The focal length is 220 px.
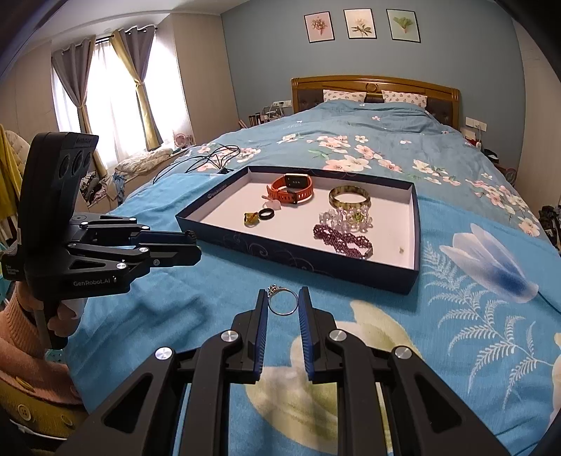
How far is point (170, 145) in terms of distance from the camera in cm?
222.5

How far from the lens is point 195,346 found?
0.515 ft

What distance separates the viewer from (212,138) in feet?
8.00

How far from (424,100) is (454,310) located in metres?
2.08

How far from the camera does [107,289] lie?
0.328 feet

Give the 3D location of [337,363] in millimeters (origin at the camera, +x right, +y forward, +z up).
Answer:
(20, 66, -43)

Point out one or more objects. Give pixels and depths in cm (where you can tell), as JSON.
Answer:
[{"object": "thin silver ring", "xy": [282, 302]}, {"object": "blue floral cover", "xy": [473, 316]}, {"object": "wooden headboard", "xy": [375, 88], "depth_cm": 153.6}]

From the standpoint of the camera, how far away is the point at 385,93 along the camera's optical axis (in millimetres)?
1462

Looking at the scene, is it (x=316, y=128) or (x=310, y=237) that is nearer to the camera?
(x=310, y=237)

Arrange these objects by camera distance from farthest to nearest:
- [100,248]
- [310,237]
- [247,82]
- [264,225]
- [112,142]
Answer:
[247,82] > [112,142] > [264,225] > [310,237] > [100,248]

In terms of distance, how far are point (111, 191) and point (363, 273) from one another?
2.22 m

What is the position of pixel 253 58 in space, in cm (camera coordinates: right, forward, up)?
(-35.4, 195.5, 232.5)

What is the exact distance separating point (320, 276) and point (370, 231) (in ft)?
0.30

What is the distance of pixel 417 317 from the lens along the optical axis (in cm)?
14.8

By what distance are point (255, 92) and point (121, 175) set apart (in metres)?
1.92

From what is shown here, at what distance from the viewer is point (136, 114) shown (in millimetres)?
1747

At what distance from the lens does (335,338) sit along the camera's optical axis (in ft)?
0.24

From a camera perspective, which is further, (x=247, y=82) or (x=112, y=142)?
(x=247, y=82)
